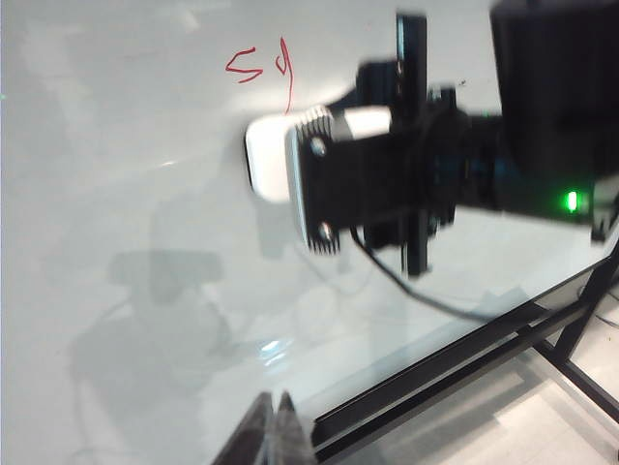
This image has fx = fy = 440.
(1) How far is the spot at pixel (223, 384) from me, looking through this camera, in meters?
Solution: Maybe 0.457 m.
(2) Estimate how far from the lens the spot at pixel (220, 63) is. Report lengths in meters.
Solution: That's 0.289 m.
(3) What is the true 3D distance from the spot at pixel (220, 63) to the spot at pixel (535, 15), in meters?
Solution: Around 0.191 m, point to point.
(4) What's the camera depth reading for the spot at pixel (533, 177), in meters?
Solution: About 0.216 m from the camera.
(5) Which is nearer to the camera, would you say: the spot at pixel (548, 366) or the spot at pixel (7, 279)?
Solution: The spot at pixel (7, 279), by the look of it.
